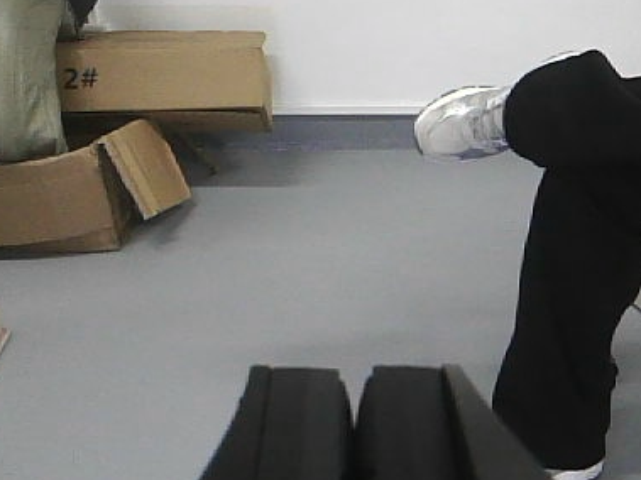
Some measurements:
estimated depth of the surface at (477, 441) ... 0.096 meters
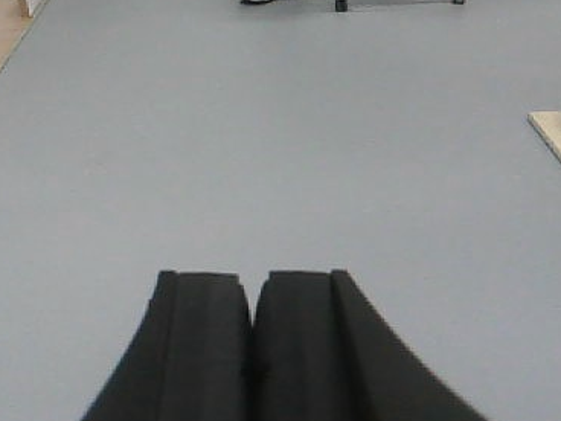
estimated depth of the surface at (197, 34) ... 2.667 meters
